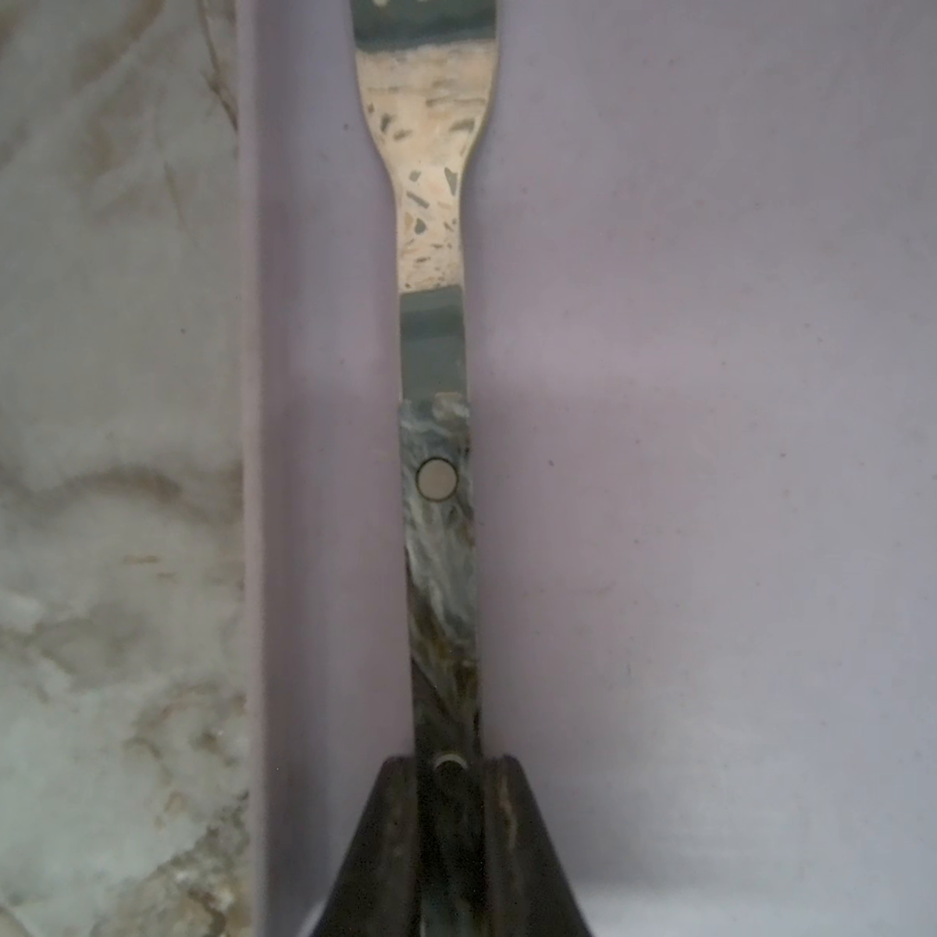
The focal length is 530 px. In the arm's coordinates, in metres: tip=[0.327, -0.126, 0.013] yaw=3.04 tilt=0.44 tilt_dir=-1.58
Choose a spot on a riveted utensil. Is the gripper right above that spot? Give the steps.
Riveted utensil: at (434, 519)
Where the gripper would land: (460, 776)
Gap right in the image ≈ -0.003 m
Gap up in the image ≈ 0.044 m
Image right, in the arm's axes = (cos(yaw), sin(yaw)) = (cos(3.04), sin(3.04)) = (-0.995, 0.101)
Image up, in the arm's axes = (-sin(yaw), cos(yaw)) = (-0.101, -0.995)
Move = gap right × image right + gap up × image up = -0.003 × (-0.995, 0.101) + 0.044 × (-0.101, -0.995) = (-0.001, -0.044) m
Goal = tip + move = (0.327, -0.126) + (-0.001, -0.044) = (0.326, -0.170) m
Length of the move = √((-0.001)² + (-0.044)²) = 0.044 m
Lined up (within 0.02 m)? 0.044 ≥ 0.02, so no
